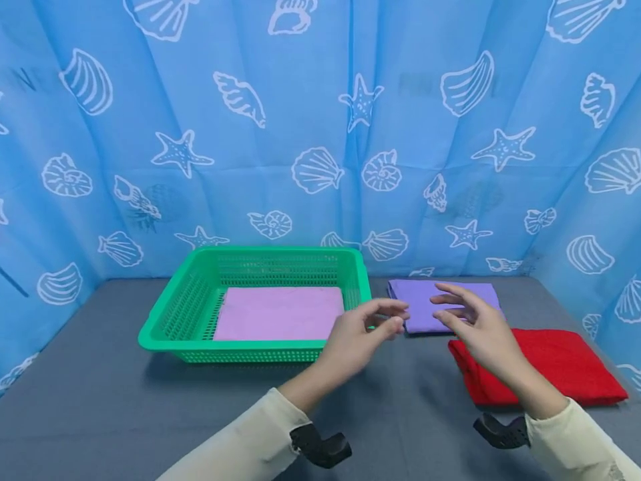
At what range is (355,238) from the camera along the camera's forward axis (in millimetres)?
658

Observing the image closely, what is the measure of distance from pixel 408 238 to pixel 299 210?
0.237 m

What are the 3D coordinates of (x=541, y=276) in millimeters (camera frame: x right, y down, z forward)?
(534, 96, 732)

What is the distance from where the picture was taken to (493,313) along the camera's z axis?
375 mm

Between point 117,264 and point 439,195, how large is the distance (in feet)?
2.340

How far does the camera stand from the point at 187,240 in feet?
2.244

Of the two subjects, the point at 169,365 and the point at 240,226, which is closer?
the point at 169,365

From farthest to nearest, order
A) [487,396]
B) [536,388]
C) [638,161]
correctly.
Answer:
[638,161], [487,396], [536,388]

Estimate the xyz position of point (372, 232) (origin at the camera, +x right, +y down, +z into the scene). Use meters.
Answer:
(0.110, -0.020, 0.663)

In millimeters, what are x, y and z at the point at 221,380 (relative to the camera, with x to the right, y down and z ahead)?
(-161, 255, 533)

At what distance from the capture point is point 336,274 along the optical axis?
2.262 feet

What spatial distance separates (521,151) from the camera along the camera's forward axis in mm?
525

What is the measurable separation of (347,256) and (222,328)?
0.284 m

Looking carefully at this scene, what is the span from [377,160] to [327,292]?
0.310 metres

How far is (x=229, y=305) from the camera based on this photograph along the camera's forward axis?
0.619 meters

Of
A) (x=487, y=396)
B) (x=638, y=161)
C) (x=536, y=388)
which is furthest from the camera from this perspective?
(x=638, y=161)

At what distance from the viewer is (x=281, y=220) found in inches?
25.69

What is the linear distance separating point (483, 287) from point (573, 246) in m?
0.218

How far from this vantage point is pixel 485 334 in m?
0.362

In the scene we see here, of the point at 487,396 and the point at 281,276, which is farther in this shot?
the point at 281,276

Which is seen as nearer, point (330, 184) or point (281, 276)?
point (330, 184)

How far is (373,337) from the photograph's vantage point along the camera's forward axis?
1.201 ft

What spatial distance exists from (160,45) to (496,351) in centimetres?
61.3
